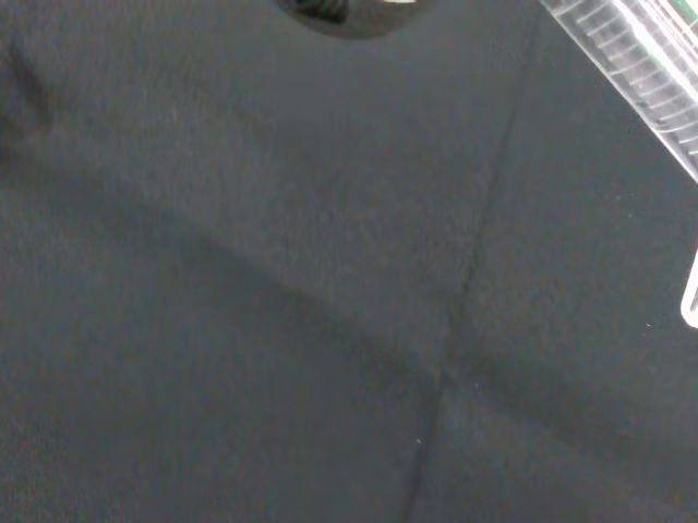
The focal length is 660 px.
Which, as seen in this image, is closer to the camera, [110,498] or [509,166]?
[110,498]

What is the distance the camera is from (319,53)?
0.347m

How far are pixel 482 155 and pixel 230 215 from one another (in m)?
0.160

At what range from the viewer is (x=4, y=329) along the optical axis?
22.5 cm

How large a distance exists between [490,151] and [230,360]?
20.2 cm

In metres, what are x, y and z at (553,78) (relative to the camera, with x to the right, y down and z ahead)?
(0.132, -0.121, 0.439)

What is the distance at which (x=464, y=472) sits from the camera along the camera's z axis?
283 mm

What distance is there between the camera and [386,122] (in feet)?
1.149

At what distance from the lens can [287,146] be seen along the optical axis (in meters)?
0.313

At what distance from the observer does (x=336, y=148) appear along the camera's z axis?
327mm

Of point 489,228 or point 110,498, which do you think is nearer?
point 110,498

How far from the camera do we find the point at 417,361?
296 millimetres

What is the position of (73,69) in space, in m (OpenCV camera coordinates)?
(-0.115, -0.080, 0.277)

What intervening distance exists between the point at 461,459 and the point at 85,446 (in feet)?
0.494

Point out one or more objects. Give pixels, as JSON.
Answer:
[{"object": "cylinder", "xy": [638, 68]}]

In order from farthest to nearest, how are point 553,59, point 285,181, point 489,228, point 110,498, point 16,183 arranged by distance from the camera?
point 553,59
point 489,228
point 285,181
point 16,183
point 110,498

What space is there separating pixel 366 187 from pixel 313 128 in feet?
0.128

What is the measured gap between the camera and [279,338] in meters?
0.270
